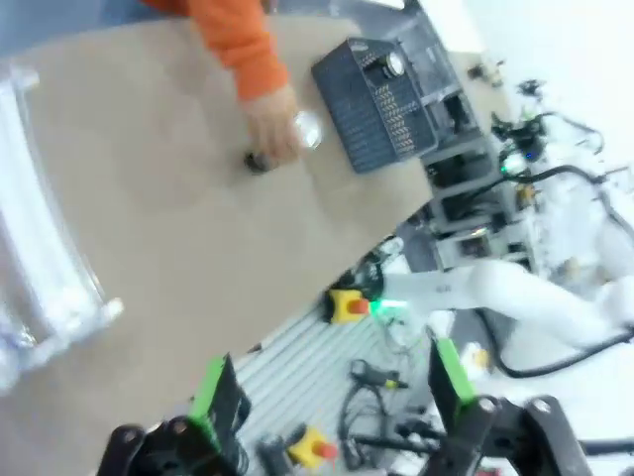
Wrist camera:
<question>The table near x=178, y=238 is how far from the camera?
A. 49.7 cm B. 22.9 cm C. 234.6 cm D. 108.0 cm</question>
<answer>A</answer>
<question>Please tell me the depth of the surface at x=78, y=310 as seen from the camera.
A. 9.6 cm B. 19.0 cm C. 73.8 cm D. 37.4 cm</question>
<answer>D</answer>
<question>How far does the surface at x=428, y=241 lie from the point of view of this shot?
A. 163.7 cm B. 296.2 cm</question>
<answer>B</answer>
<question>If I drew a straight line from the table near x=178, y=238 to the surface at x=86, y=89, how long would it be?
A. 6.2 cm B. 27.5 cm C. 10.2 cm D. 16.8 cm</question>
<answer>B</answer>
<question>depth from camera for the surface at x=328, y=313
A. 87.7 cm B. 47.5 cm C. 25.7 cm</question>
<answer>A</answer>
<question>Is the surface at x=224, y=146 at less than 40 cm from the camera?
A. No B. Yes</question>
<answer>A</answer>
